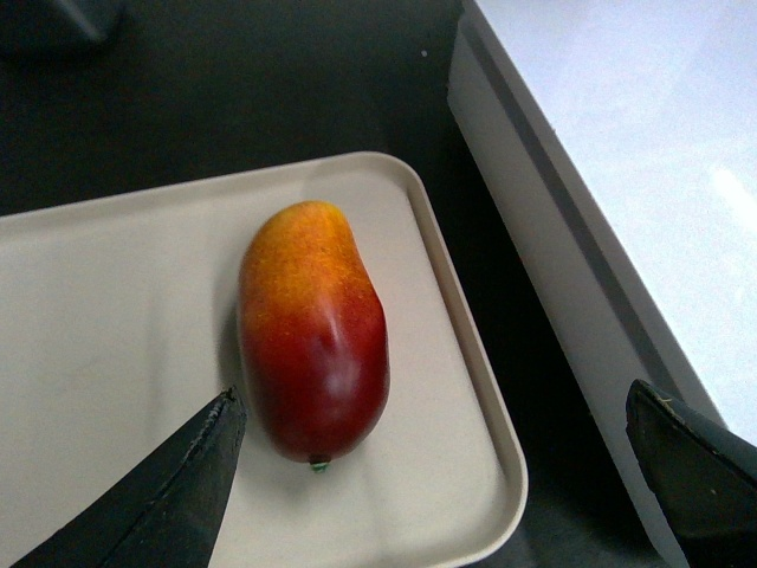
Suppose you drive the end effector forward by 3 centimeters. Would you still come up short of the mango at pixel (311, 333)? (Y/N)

Y.

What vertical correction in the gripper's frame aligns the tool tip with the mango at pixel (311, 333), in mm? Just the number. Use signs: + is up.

-33

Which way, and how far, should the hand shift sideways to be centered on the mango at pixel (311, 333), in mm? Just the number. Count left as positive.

38

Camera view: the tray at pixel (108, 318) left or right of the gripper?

left

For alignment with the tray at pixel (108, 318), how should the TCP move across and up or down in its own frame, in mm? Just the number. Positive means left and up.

152, -63

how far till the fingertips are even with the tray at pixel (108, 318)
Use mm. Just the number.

127

